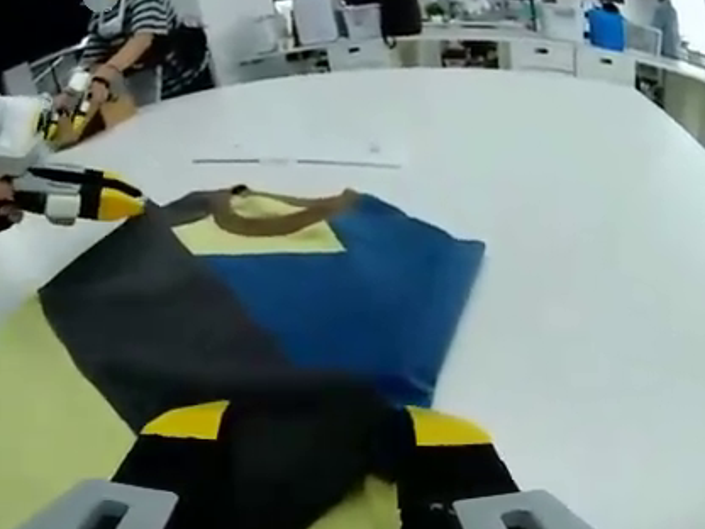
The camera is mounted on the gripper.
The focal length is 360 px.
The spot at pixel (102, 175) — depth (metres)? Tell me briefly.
Along the camera's viewing axis, the spot at pixel (102, 175) is 0.27 metres out.
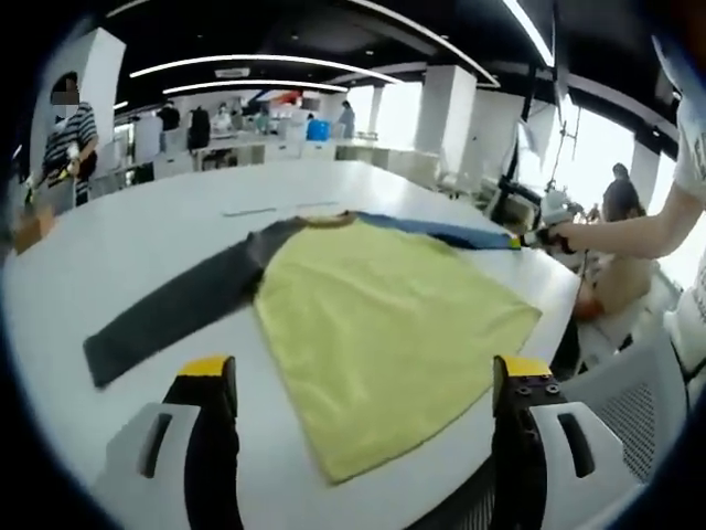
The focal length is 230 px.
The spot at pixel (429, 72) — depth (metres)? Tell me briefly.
Along the camera's viewing axis, the spot at pixel (429, 72) is 3.15 metres out.
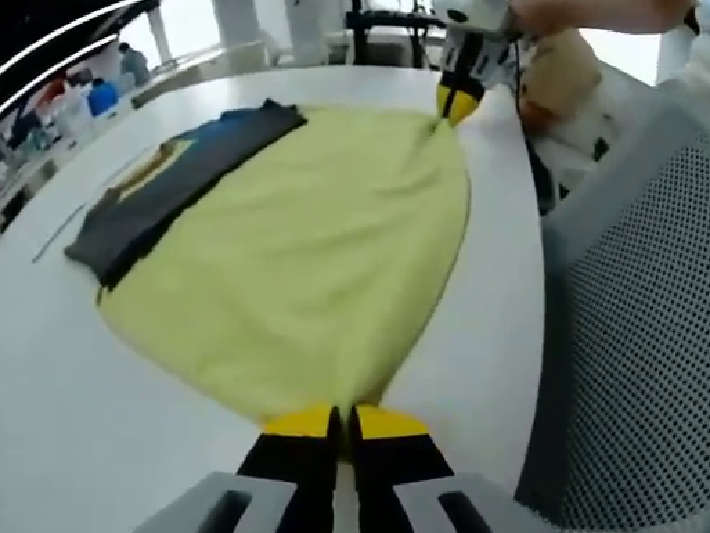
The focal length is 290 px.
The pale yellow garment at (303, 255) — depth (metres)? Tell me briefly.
Along the camera's viewing axis, the pale yellow garment at (303, 255) is 0.19 metres out.
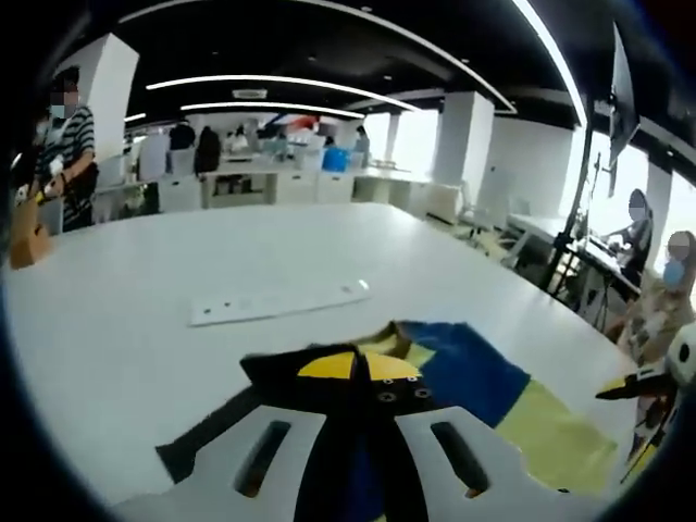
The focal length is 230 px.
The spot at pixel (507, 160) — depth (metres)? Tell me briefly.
Along the camera's viewing axis, the spot at pixel (507, 160) is 3.33 metres out.
